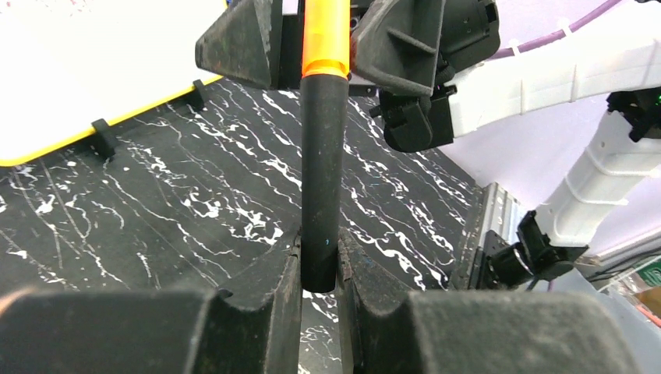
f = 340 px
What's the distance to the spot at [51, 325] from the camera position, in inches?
The depth is 1.3 inches.
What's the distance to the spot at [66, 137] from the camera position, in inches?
The depth is 12.8 inches.
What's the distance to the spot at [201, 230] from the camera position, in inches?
The depth is 14.5 inches.
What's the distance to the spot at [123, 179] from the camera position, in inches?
The depth is 14.0 inches.
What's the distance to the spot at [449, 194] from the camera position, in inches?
The depth is 26.7 inches.
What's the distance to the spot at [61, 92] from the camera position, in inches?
The depth is 12.4 inches.
